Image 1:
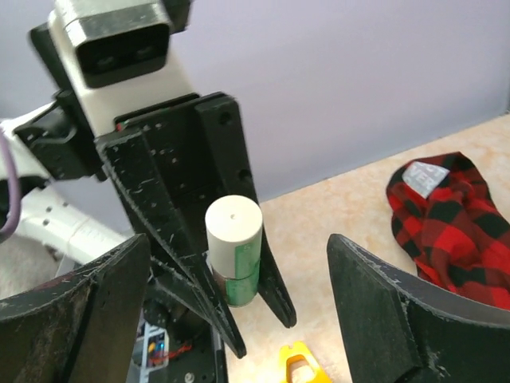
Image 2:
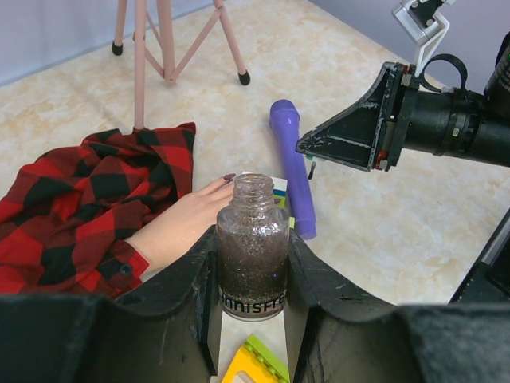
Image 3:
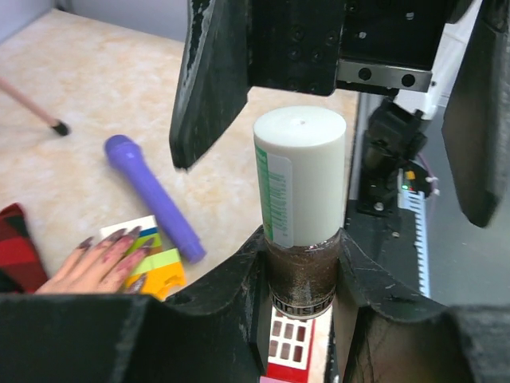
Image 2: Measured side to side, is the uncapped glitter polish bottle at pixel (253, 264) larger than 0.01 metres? Yes.
